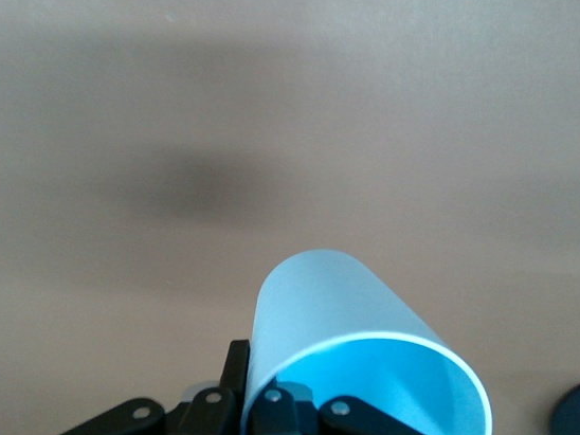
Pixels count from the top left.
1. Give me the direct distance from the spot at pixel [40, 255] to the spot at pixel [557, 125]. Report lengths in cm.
54.8 centimeters.
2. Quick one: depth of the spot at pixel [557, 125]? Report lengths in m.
0.367 meters.
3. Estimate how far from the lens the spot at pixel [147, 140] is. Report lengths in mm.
396 millimeters.
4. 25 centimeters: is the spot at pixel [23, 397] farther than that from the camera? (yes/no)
Yes.
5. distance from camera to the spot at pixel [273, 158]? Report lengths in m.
0.396 meters.
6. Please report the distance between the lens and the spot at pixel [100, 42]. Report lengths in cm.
36.0 centimeters.
